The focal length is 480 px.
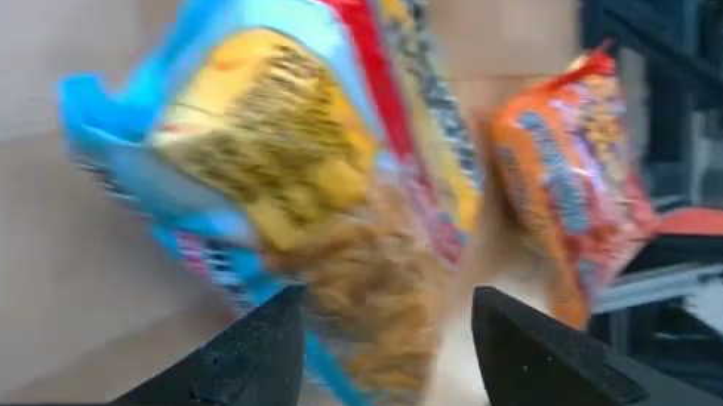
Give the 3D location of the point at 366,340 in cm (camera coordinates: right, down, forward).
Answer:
(0.1, 3.4, 11.9)

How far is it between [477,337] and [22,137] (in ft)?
0.321

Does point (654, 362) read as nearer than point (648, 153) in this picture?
No

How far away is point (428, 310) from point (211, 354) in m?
0.069

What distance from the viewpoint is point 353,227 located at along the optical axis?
97mm

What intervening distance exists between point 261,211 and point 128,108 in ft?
0.089

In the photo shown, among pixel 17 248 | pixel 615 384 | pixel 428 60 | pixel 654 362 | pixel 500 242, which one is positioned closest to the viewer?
pixel 615 384

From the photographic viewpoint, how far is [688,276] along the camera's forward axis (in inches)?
16.17

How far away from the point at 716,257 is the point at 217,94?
0.472 m

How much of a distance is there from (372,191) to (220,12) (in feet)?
0.145

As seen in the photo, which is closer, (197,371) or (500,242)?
(197,371)

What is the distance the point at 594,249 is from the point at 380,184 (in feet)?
0.680

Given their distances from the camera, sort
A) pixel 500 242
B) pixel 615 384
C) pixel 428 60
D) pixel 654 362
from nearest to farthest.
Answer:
pixel 615 384 < pixel 428 60 < pixel 500 242 < pixel 654 362

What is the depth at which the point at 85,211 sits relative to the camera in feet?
0.319

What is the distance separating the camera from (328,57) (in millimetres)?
92

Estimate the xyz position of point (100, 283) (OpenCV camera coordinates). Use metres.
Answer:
(-0.056, 0.017, 0.099)

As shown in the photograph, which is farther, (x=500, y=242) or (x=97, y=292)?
(x=500, y=242)

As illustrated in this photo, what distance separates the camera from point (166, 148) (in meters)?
0.072

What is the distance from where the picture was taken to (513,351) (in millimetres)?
84

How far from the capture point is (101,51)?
100 millimetres

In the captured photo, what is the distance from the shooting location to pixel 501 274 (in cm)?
28.8

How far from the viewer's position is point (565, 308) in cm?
27.6

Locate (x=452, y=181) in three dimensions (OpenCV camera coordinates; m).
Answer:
(0.030, -0.007, 0.161)
